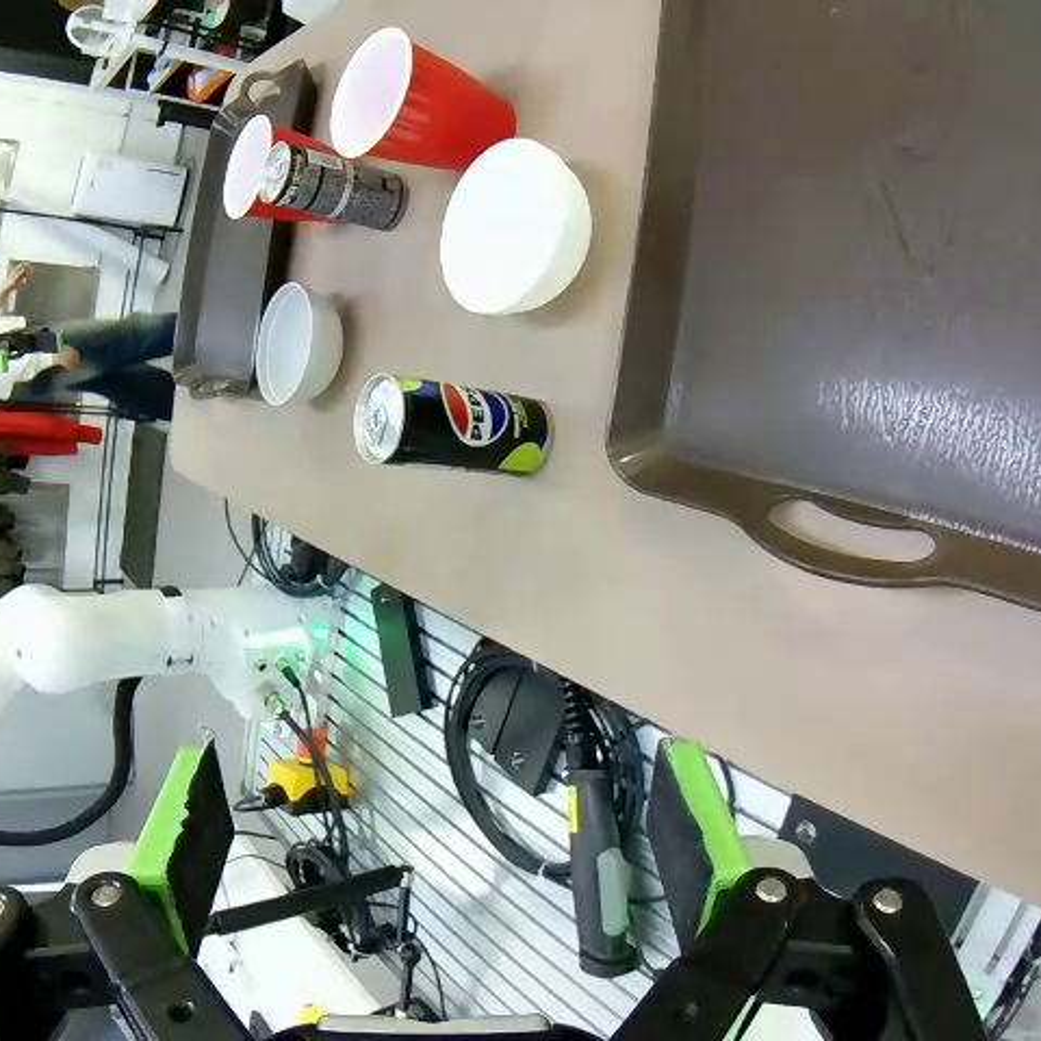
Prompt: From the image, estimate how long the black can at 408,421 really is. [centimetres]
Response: 12.2 centimetres

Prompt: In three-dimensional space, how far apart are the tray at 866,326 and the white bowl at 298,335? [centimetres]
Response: 50.0 centimetres

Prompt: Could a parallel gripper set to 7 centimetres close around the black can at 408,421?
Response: yes

